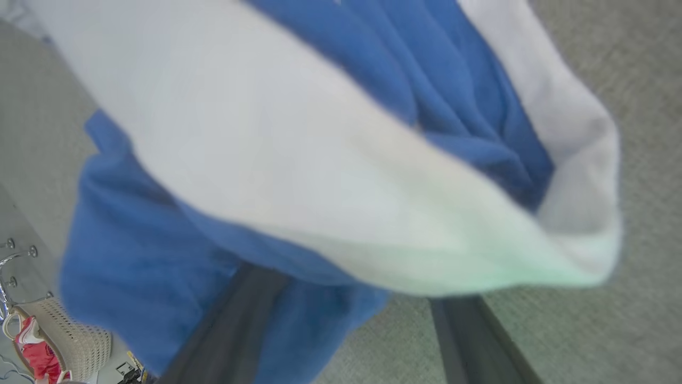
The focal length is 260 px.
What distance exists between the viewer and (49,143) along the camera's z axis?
137 millimetres

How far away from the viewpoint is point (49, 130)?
13.4 cm
